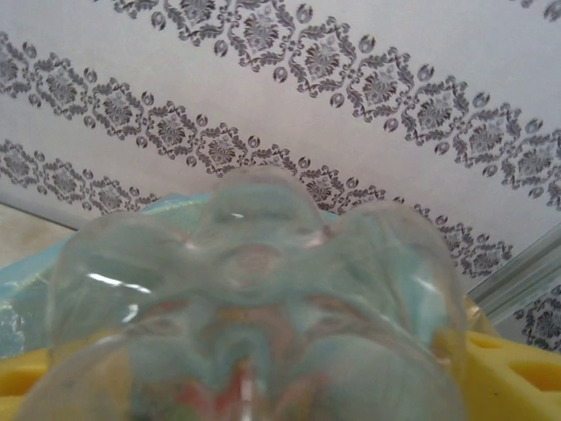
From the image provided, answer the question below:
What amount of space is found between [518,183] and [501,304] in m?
0.174

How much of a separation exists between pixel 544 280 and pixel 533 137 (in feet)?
0.605

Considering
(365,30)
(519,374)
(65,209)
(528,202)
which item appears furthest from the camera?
(65,209)

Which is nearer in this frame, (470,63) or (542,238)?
(470,63)

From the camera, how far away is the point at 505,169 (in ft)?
1.171

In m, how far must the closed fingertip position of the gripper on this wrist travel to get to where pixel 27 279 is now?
0.095

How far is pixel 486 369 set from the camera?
6.7cm

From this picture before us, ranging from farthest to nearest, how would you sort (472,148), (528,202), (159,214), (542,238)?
(542,238) > (528,202) > (472,148) > (159,214)

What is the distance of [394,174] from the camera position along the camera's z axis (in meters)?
0.378

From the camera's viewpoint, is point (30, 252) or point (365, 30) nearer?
point (365, 30)

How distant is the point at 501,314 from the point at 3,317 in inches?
20.44

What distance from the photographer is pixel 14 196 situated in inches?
18.38

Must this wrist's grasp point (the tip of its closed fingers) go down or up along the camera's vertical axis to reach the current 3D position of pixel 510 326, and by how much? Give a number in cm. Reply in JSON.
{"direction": "down", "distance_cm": 10.9}

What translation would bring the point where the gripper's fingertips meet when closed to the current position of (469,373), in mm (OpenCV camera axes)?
(37, -3, -25)

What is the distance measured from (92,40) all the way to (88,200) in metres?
0.212

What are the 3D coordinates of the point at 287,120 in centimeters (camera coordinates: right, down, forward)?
(0.7, -9.6, 35.3)

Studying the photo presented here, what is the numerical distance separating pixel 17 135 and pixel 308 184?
1.144 ft

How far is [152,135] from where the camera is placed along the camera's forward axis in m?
0.384

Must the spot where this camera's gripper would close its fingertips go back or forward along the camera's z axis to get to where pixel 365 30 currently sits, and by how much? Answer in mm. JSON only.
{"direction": "forward", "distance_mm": 199}

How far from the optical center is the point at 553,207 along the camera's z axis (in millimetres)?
378

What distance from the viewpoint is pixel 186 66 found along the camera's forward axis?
0.330m

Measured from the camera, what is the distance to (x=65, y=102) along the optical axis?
0.369m

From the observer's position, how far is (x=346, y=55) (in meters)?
0.307

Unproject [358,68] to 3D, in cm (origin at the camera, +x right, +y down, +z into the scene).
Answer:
(7.0, -13.2, 31.3)

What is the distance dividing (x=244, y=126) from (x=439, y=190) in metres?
0.226

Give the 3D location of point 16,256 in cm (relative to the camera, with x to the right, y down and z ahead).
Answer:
(-32.8, 5.2, 42.3)

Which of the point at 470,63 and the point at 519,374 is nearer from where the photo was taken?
the point at 519,374
